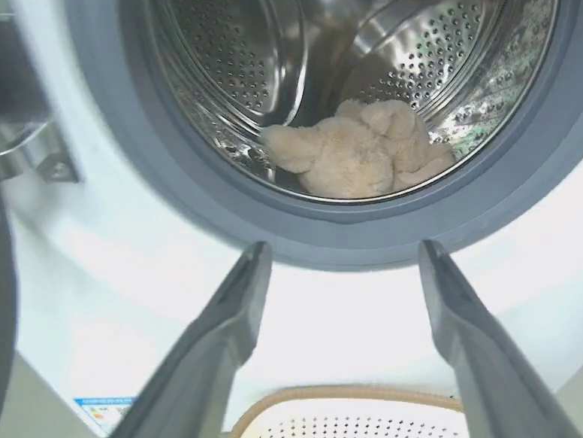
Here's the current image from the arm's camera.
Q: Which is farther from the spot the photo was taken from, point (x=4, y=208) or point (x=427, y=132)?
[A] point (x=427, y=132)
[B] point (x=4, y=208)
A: [A] point (x=427, y=132)
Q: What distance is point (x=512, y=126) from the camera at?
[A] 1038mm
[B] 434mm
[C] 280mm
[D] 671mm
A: [C] 280mm
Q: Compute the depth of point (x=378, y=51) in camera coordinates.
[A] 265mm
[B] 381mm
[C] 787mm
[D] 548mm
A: [D] 548mm
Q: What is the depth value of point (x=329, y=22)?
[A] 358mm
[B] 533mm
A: [B] 533mm
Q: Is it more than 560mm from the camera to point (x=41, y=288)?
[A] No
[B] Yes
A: [A] No
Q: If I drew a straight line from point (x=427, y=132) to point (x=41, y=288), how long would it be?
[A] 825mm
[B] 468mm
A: [B] 468mm
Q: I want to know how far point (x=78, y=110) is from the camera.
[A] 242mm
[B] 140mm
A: [A] 242mm
